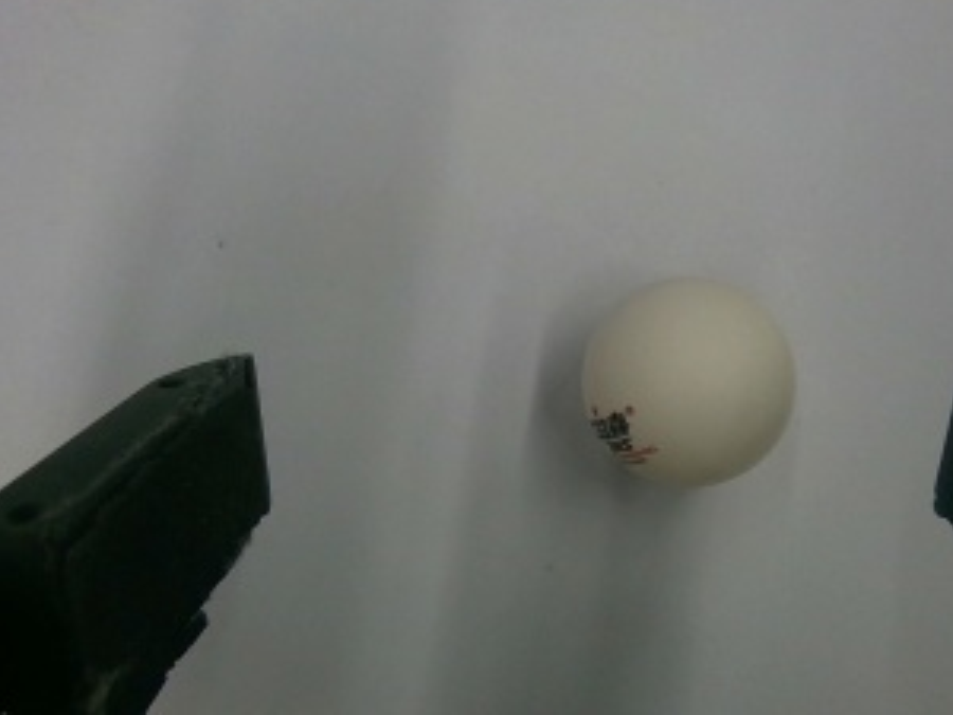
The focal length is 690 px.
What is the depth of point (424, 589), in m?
0.154
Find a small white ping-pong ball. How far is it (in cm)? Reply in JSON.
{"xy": [687, 382], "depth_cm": 11.9}
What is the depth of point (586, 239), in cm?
16.2
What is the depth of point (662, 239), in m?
0.161
